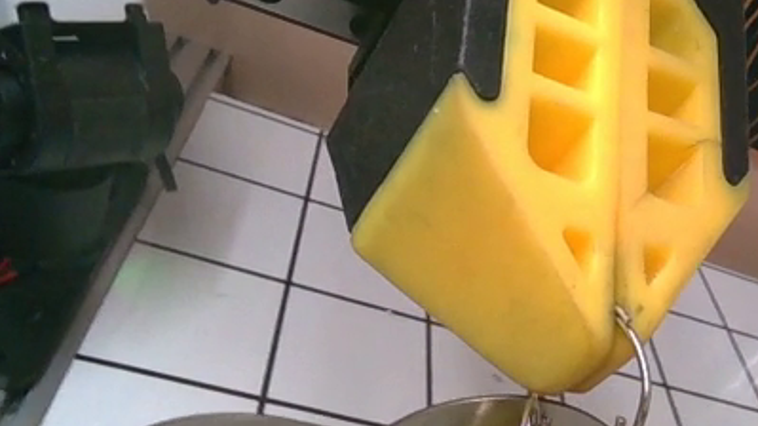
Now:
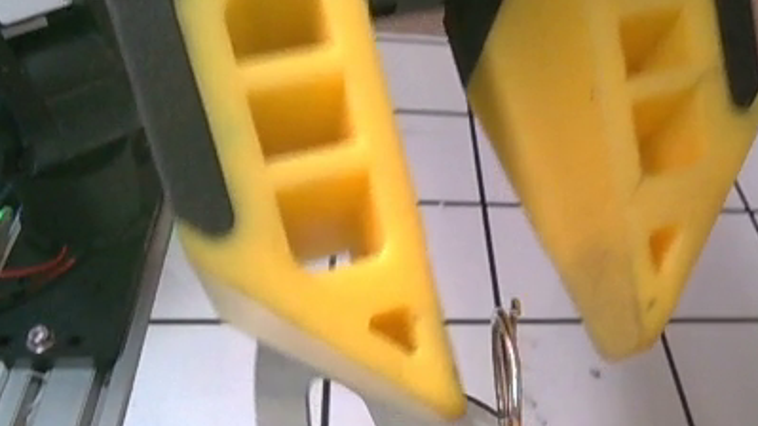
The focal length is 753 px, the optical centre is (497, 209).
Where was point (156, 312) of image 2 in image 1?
[85, 349]
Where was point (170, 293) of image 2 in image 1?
[104, 333]
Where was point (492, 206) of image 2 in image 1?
[436, 325]
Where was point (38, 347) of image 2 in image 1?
out of view
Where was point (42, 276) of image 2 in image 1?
out of view
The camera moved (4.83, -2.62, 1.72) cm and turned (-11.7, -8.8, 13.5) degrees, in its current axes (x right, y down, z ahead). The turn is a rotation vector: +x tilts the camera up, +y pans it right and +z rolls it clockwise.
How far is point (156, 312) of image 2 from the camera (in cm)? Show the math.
Match in image 1: (85, 349)
Lens distortion: small
Corrected for the turn = (85, 349) rotated by (11.7, 8.8, -13.5) degrees = (255, 262)
Shift in x = 255 - 156 = 99 px
Pixels from centre = 255 - 497 = -242 px
Depth = (focal length * move right - pixels from centre * move ahead) / shift = (753 * 4.83 - (-242) * 1.72) / 99 = (3636.99 - (-416.24)) / 99 = 4053.23 / 99 = 40.9 cm
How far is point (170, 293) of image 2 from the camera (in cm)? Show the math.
Match in image 1: (104, 333)
Lens distortion: small
Corrected for the turn = (104, 333) rotated by (11.7, 8.8, -13.5) degrees = (266, 244)
Shift in x = 266 - 170 = 96 px
Pixels from centre = 266 - 497 = -231 px
Depth = (focal length * move right - pixels from centre * move ahead) / shift = (753 * 4.83 - (-231) * 1.72) / 96 = (3636.99 - (-397.32)) / 96 = 4034.31 / 96 = 42.0 cm
